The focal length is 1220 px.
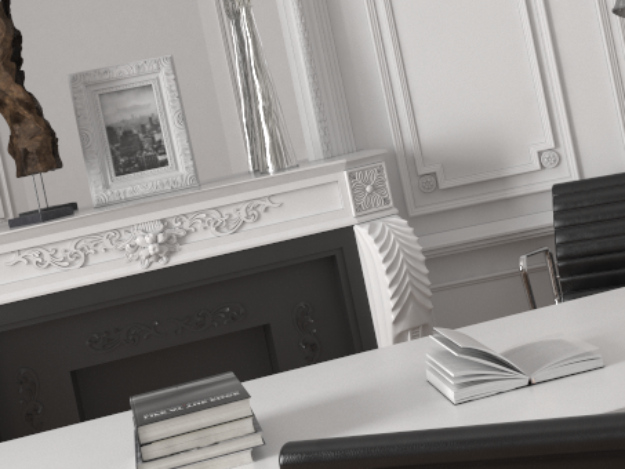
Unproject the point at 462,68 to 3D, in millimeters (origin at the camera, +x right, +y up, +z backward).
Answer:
(505, 557, -4044)

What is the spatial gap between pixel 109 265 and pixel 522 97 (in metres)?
1.47

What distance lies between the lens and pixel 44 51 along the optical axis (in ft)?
12.8

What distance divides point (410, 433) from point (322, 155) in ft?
8.88

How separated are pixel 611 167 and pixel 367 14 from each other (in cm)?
97

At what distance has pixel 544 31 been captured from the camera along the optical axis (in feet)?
13.1

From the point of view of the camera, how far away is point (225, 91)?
13.1 ft

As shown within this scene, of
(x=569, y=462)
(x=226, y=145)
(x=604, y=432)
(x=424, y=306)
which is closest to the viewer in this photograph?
(x=604, y=432)

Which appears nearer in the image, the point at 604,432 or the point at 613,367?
the point at 604,432

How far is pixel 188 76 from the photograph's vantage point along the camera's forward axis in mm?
3973

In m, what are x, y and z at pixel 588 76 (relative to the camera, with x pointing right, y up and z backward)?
(0.92, 0.53, -4.00)

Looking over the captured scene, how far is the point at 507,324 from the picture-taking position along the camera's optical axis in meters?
2.71

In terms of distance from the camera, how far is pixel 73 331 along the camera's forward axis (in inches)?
146

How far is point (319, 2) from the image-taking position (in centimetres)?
404

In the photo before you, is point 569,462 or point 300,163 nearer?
point 569,462

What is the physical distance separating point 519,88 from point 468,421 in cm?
221

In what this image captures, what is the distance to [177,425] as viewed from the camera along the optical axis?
80.4 inches

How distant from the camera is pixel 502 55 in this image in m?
4.02

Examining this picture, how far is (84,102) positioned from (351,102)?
0.88 m

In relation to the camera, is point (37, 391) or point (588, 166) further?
point (588, 166)

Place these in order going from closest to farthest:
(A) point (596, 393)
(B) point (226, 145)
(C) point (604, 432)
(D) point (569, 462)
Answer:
(C) point (604, 432) < (D) point (569, 462) < (A) point (596, 393) < (B) point (226, 145)

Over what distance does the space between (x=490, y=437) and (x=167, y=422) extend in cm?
84

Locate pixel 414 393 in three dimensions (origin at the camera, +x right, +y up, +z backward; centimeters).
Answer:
(19, -29, -228)
